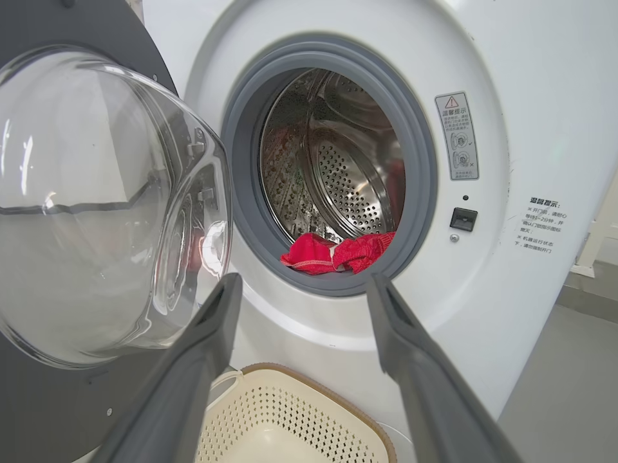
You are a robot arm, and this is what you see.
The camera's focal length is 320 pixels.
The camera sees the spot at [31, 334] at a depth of 0.201 meters.
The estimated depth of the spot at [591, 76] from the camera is 0.232 meters.
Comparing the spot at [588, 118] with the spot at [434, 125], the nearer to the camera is the spot at [588, 118].
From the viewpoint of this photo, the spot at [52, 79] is 0.214 meters away.
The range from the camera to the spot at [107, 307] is 0.234 meters.
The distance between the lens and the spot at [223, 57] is 0.442 meters.
